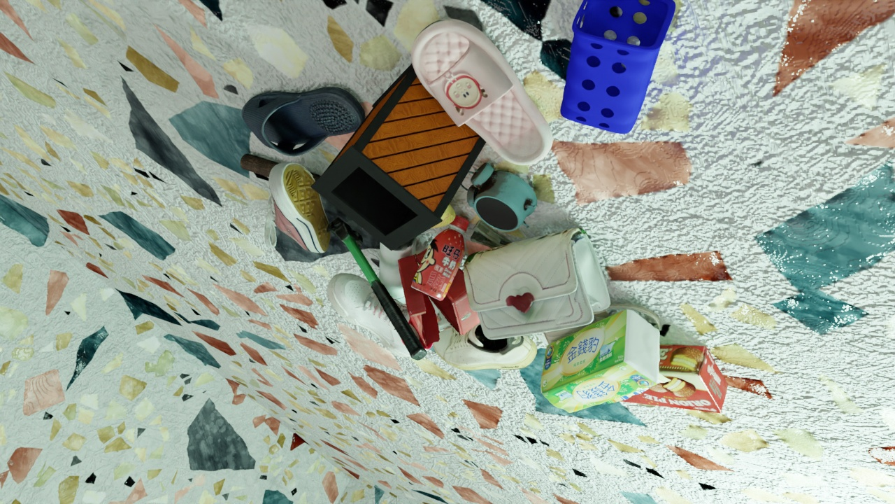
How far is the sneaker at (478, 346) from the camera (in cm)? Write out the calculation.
Edges: (434, 349), (536, 346)
Actual span parallel to the image plane ≈ 20.9 cm
Span in the image = √((536 − 434)² + (349 − 346)²) = 102 px
Focal length ≈ 640 px
Depth = focal length × actual span ÷ span in the image = 640 × 20.9 ÷ 102 = 131.1 cm
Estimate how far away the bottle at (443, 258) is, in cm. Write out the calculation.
Edges: (462, 217), (424, 294)
Actual span parallel to the image plane ≈ 13.9 cm
Span in the image = √((462 − 424)² + (294 − 217)²) = 86 px
Depth = focal length × actual span ÷ span in the image = 640 × 13.9 ÷ 86 = 103.4 cm
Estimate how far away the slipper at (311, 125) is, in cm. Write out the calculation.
Edges: (246, 125), (365, 115)
Actual span parallel to the image plane ≈ 18.7 cm
Span in the image = √((365 − 246)² + (125 − 115)²) = 119 px
Depth = focal length × actual span ÷ span in the image = 640 × 18.7 ÷ 119 = 100.6 cm
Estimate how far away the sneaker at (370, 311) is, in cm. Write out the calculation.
Edges: (349, 273), (398, 355)
Actual span parallel to the image plane ≈ 18.3 cm
Span in the image = √((398 − 349)² + (355 − 273)²) = 96 px
Depth = focal length × actual span ÷ span in the image = 640 × 18.3 ÷ 96 = 122.0 cm
